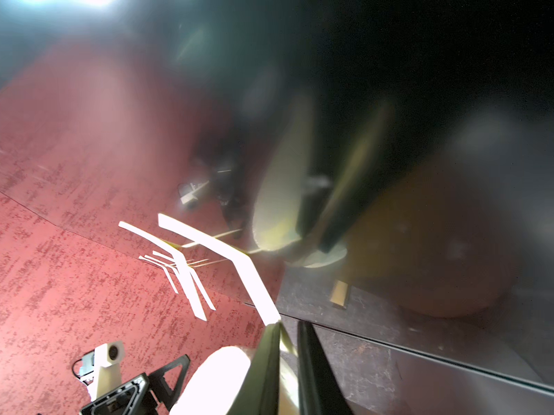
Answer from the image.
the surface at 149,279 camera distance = 71.6 cm
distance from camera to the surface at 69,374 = 59.9 cm
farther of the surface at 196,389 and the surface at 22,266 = the surface at 22,266
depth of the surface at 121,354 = 40.9 cm
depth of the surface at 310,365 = 6.9 cm
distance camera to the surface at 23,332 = 57.8 cm
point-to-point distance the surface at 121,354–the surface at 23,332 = 37.8 cm
